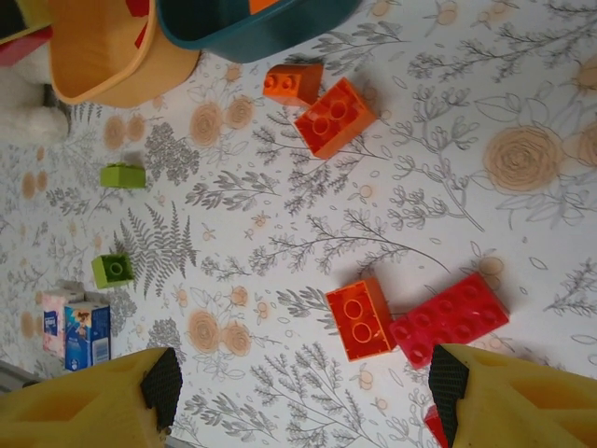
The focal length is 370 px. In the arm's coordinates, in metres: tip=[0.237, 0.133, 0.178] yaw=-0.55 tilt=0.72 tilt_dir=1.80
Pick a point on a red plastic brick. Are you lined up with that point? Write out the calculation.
Red plastic brick: pixel (467, 312)
Going straight down, the gripper lands at: (438, 287)
Offset right in the image ≈ 0.020 m
Offset up in the image ≈ -0.011 m
Image right, in the arm's axes = (cos(yaw), sin(yaw)) = (cos(-0.55), sin(-0.55)) = (0.853, -0.523)
Image up, in the arm's axes = (-sin(yaw), cos(yaw)) = (0.523, 0.853)
Move = offset right × image right + offset up × image up = 0.020 × (0.853, -0.523) + (-0.011) × (0.523, 0.853) = (0.011, -0.020) m
Target = tip + move = (0.237, 0.133) + (0.011, -0.020) = (0.248, 0.113) m
Distance to move = √(0.011² + (-0.020)²) = 0.023 m
Lined up (within 0.02 m)? 0.023 ≥ 0.02, so no
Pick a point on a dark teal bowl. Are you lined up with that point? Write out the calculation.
Dark teal bowl: pixel (185, 21)
Going straight down, the gripper lands at: (438, 287)
Offset right in the image ≈ -0.174 m
Offset up in the image ≈ 0.209 m
Image right, in the arm's axes = (cos(yaw), sin(yaw)) = (cos(-0.55), sin(-0.55)) = (0.853, -0.523)
Image up, in the arm's axes = (-sin(yaw), cos(yaw)) = (0.523, 0.853)
Move = offset right × image right + offset up × image up = -0.174 × (0.853, -0.523) + 0.209 × (0.523, 0.853) = (-0.039, 0.269) m
Target = tip + move = (0.237, 0.133) + (-0.039, 0.269) = (0.198, 0.402) m
Distance to move = √((-0.039)² + 0.269²) = 0.272 m
Lined up (within 0.02 m)? 0.272 ≥ 0.02, so no
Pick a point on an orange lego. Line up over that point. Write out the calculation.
Orange lego: pixel (357, 305)
Going straight down, the gripper lands at: (438, 287)
Offset right in the image ≈ -0.047 m
Offset up in the image ≈ -0.011 m
Image right, in the arm's axes = (cos(yaw), sin(yaw)) = (cos(-0.55), sin(-0.55)) = (0.853, -0.523)
Image up, in the arm's axes = (-sin(yaw), cos(yaw)) = (0.523, 0.853)
Move = offset right × image right + offset up × image up = -0.047 × (0.853, -0.523) + (-0.011) × (0.523, 0.853) = (-0.046, 0.015) m
Target = tip + move = (0.237, 0.133) + (-0.046, 0.015) = (0.191, 0.148) m
Distance to move = √((-0.046)² + 0.015²) = 0.048 m
Lined up before the move (within 0.02 m)? 0.048 ≥ 0.02, so no
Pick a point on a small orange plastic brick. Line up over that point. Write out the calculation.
Small orange plastic brick: pixel (291, 84)
Going straight down, the gripper lands at: (438, 287)
Offset right in the image ≈ -0.086 m
Offset up in the image ≈ 0.142 m
Image right, in the arm's axes = (cos(yaw), sin(yaw)) = (cos(-0.55), sin(-0.55)) = (0.853, -0.523)
Image up, in the arm's axes = (-sin(yaw), cos(yaw)) = (0.523, 0.853)
Move = offset right × image right + offset up × image up = -0.086 × (0.853, -0.523) + 0.142 × (0.523, 0.853) = (0.001, 0.166) m
Target = tip + move = (0.237, 0.133) + (0.001, 0.166) = (0.238, 0.299) m
Distance to move = √(0.001² + 0.166²) = 0.166 m
Lined up before the move (within 0.02 m)? 0.166 ≥ 0.02, so no
